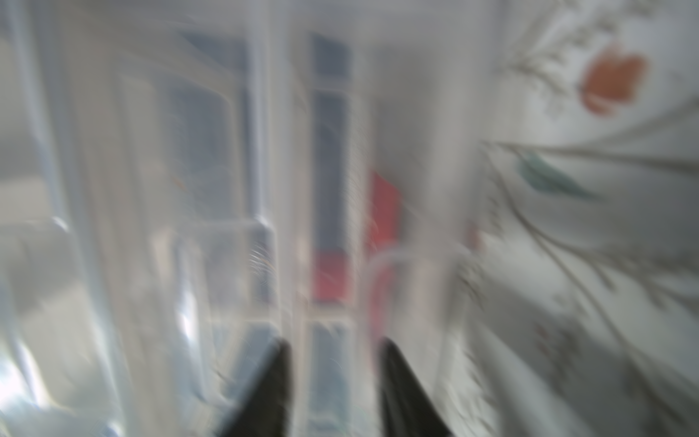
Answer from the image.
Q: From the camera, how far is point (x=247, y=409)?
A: 6.3 centimetres
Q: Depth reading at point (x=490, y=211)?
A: 7.8 centimetres
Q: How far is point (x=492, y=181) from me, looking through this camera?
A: 7.8 centimetres
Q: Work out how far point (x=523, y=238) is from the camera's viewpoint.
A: 6.6 centimetres
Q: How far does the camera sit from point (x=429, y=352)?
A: 11.5 centimetres
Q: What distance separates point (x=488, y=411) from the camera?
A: 7.9 centimetres
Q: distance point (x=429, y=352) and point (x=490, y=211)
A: 7.2 centimetres
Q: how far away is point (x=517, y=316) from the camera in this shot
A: 6.7 centimetres
